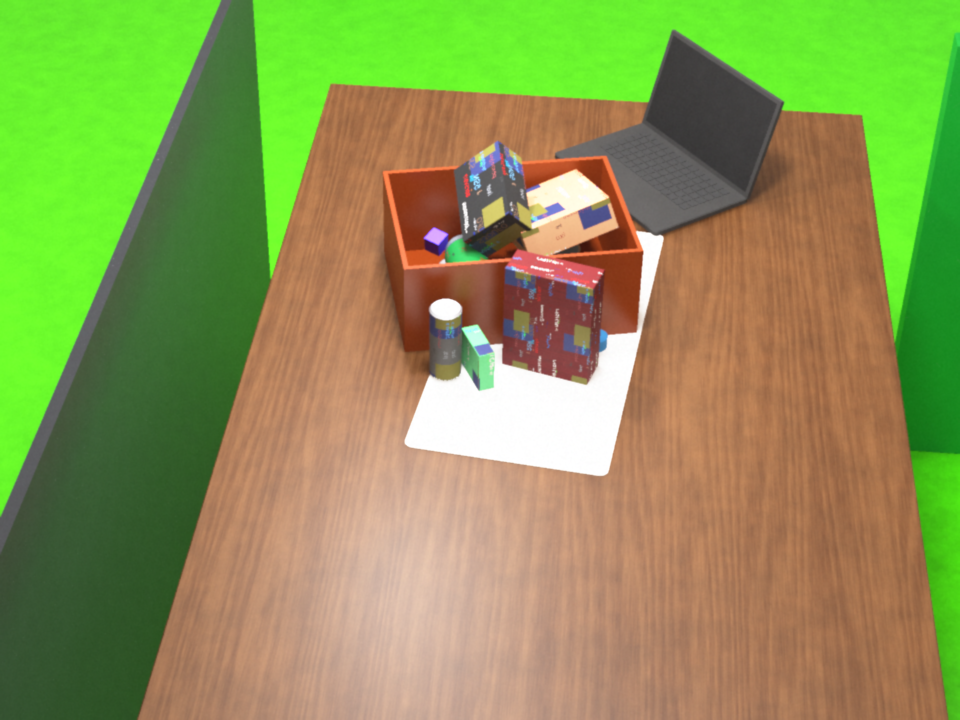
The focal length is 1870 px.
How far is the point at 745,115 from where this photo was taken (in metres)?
3.50

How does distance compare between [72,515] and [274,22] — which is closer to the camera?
[72,515]

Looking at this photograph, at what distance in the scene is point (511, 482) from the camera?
2895mm

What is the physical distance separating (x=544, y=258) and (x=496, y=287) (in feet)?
0.36

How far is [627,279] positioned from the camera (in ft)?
10.26

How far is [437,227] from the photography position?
335.6cm

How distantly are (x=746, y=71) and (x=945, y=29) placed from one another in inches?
28.39

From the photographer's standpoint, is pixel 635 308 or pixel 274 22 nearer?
pixel 635 308

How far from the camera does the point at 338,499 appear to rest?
9.376ft

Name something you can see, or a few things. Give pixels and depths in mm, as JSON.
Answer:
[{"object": "box", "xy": [478, 358], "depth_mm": 3026}]

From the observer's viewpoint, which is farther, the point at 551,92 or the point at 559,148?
the point at 551,92

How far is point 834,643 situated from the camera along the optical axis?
8.656ft

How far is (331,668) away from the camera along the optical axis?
8.481 feet

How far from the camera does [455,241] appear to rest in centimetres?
320.0

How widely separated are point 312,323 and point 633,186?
0.72 m

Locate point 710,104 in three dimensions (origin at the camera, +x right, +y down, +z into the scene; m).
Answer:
(0.440, -0.488, 3.571)

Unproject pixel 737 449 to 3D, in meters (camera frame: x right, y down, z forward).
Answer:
(0.408, 0.142, 2.966)

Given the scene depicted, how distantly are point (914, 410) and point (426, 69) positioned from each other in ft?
6.83
